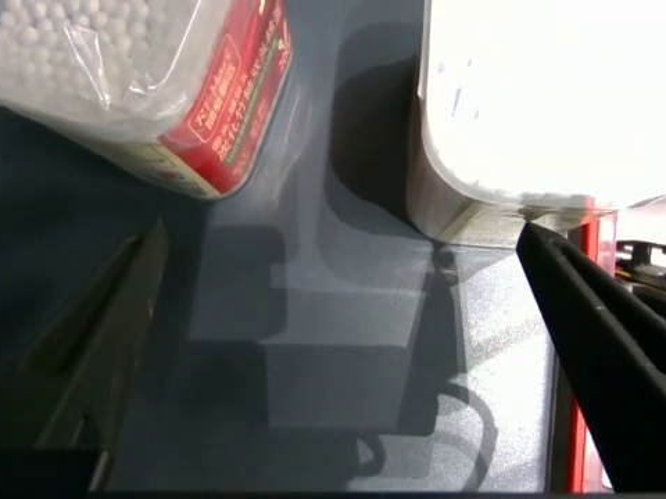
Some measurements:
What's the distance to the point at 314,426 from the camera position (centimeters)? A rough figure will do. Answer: 17 cm
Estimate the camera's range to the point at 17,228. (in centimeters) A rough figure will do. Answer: 19 cm
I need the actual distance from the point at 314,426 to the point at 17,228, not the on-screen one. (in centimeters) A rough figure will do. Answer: 15 cm
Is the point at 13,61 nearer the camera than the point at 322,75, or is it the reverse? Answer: the point at 13,61
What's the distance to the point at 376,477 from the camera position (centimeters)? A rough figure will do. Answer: 16 cm
